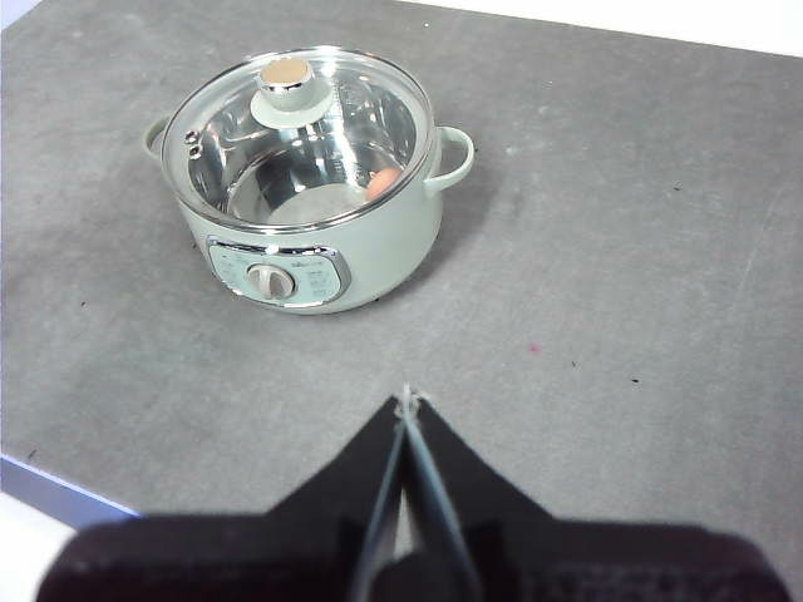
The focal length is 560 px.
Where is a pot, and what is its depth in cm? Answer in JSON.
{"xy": [314, 226], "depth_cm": 44.0}
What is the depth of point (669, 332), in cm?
51.4
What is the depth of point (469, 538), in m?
0.071
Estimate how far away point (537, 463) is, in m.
0.457
